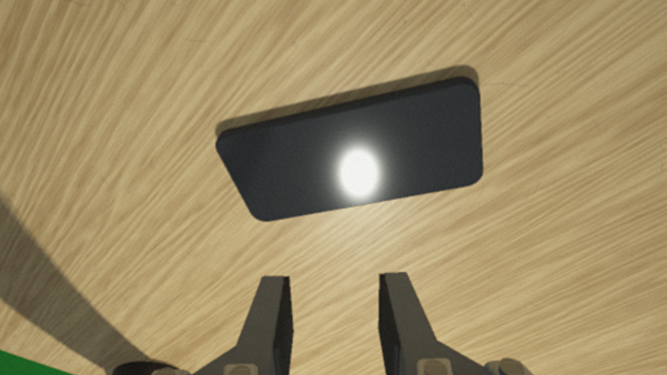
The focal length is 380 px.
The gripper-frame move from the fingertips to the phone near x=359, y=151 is 2 cm to the right, 1 cm up and 11 cm forward.
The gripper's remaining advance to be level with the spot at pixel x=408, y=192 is 12 cm.
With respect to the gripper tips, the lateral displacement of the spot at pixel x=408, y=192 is 5 cm to the right.
